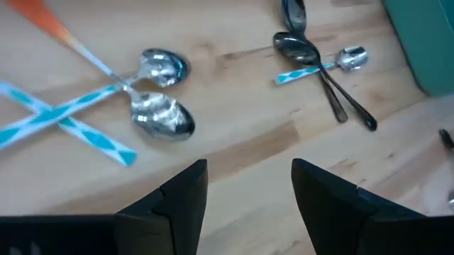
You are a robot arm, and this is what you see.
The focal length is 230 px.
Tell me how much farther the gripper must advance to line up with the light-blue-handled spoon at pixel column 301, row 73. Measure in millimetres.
206 mm.
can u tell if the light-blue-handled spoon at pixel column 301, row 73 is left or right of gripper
Right.
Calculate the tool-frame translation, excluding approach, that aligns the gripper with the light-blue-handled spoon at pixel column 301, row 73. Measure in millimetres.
Right by 82 mm; up by 23 mm.
